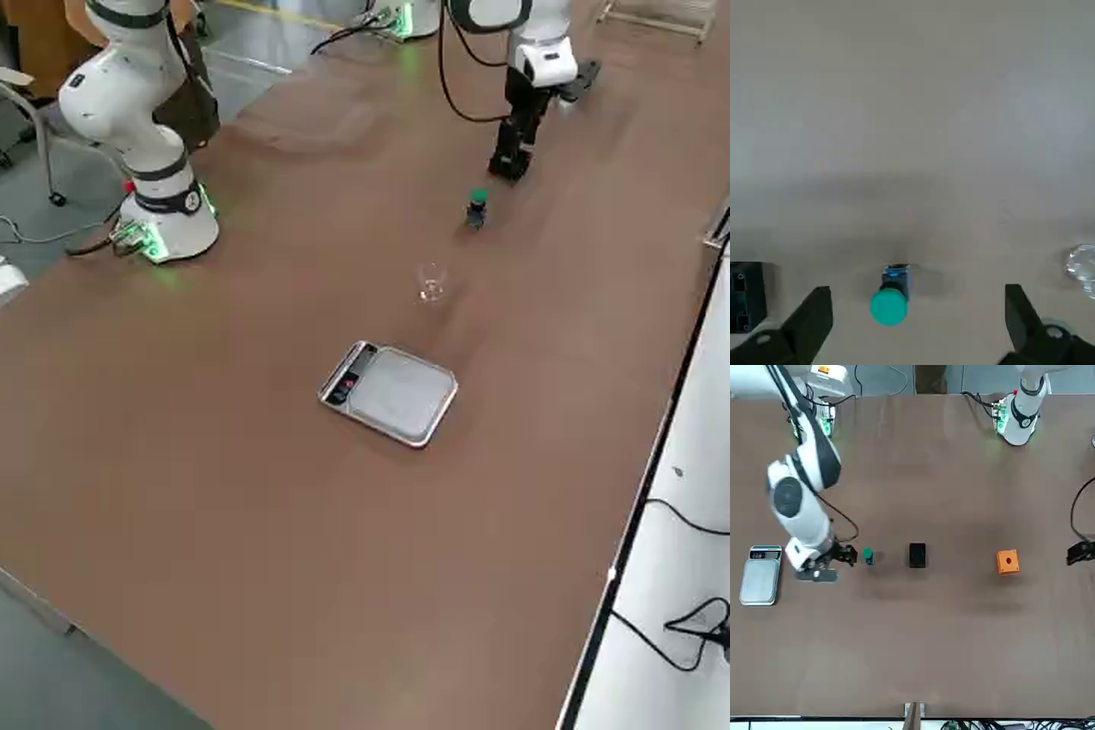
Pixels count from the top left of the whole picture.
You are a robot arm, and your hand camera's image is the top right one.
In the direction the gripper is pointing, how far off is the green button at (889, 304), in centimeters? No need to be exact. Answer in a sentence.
To be level with the green button at (889, 304), the gripper must still advance 13 cm.
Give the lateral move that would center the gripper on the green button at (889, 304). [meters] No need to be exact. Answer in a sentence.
Relative to the jaws, the side-to-side position of the green button at (889, 304) is 0.04 m left.
